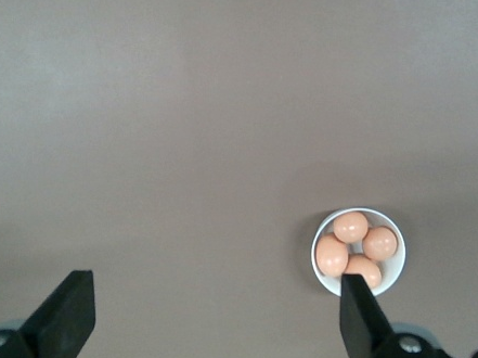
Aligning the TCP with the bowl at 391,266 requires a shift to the right.
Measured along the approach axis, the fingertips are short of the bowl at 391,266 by 35.4 centimeters.
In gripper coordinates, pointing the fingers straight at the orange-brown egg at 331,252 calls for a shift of 11.8 centimeters right and 13.5 centimeters down.
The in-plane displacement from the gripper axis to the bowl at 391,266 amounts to 19.8 centimeters right and 15.8 centimeters down.
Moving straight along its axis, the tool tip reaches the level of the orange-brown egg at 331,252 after 34.7 centimeters.
